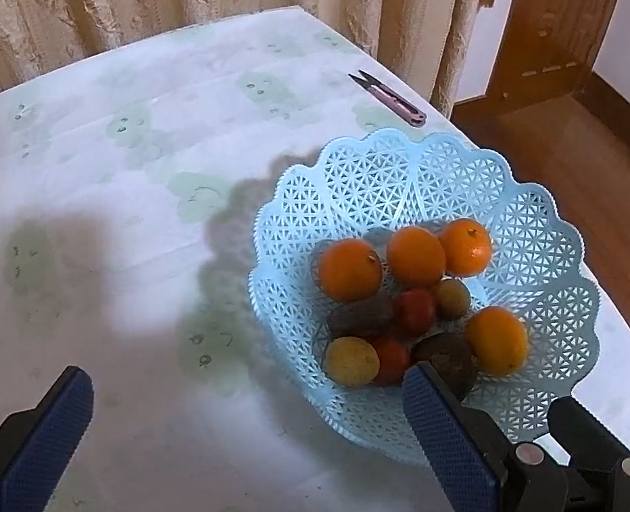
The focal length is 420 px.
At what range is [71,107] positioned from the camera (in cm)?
36.4

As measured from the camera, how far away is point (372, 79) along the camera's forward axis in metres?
0.405

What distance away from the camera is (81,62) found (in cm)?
38.4

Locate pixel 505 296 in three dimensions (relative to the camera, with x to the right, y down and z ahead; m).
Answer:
(0.132, 0.027, 0.265)

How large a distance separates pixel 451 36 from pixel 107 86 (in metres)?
0.812

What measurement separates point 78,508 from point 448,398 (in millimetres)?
211

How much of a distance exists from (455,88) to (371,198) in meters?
0.880

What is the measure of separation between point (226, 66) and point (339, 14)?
19.87 inches

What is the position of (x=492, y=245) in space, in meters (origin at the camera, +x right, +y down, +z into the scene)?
(0.122, -0.007, 0.266)

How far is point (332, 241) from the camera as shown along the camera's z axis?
0.272 metres

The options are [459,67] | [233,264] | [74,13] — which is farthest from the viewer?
[459,67]

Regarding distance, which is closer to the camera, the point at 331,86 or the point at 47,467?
the point at 47,467

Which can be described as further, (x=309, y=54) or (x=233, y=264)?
(x=309, y=54)

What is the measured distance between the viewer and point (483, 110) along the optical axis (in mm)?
1520

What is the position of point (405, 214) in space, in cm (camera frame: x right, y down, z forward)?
(6.5, -2.9, 29.3)

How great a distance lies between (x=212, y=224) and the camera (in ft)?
0.950

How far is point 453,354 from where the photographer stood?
0.709ft

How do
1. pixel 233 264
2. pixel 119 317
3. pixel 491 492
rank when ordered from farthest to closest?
pixel 233 264 → pixel 119 317 → pixel 491 492

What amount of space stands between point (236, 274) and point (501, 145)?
1555 millimetres

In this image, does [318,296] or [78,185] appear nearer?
[318,296]

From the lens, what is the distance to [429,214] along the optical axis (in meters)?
0.294

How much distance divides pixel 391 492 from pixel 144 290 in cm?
19.8

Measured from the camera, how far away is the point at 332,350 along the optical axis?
21.0 cm
